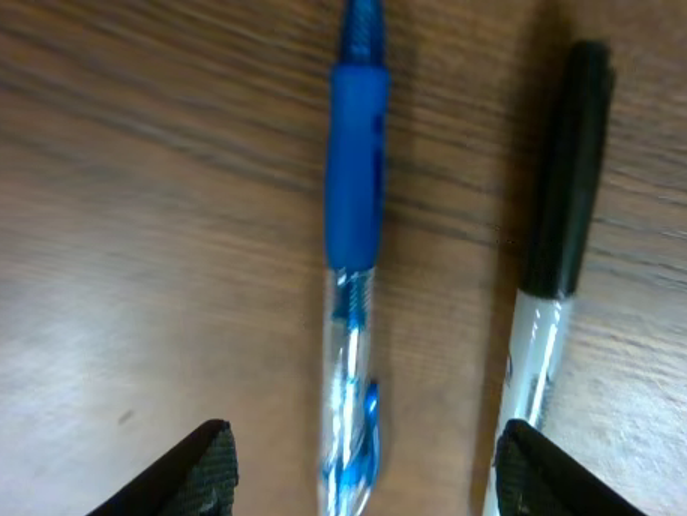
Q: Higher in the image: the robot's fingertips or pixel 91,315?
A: In the image, pixel 91,315 appears higher than the robot's fingertips.
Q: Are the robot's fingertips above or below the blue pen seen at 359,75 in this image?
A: The robot's fingertips appear below the blue pen seen at 359,75 in the image.
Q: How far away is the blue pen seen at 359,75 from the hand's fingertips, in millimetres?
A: Something like 70 mm.
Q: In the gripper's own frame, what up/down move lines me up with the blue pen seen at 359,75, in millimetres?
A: The gripper should go 65 mm up.
